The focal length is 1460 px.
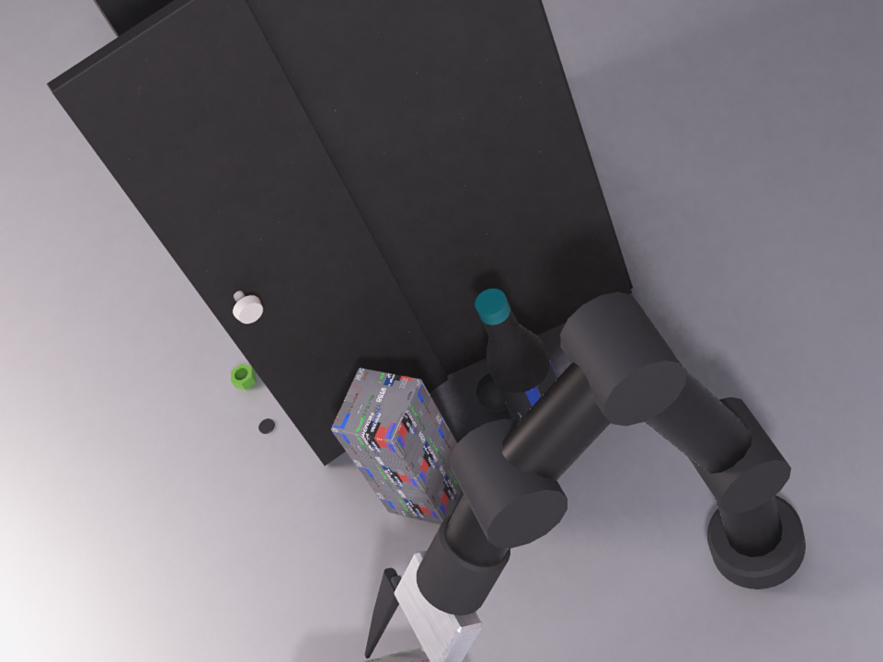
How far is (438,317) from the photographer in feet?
5.06

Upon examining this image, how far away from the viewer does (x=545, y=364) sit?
1.44 metres

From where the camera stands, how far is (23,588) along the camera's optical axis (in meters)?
1.63

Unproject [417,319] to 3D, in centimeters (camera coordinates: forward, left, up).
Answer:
(153.3, 2.6, 1.2)

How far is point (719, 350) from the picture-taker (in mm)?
1537

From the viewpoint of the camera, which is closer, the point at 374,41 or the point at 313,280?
the point at 374,41

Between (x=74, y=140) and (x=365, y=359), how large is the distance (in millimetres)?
733

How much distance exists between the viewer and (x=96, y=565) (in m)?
1.61

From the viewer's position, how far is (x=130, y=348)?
1782 mm

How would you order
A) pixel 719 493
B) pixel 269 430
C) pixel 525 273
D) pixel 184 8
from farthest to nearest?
pixel 269 430, pixel 525 273, pixel 719 493, pixel 184 8

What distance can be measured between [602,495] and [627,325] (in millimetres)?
451

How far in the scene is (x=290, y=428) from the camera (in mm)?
1643

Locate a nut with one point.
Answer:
(239,373)

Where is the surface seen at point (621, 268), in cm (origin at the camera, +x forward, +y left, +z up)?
(157.3, -19.4, 6.7)

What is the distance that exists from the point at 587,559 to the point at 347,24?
1.901 feet

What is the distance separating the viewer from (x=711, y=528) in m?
1.39

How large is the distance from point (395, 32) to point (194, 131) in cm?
19.0

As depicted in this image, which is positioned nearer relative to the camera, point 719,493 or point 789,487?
point 719,493
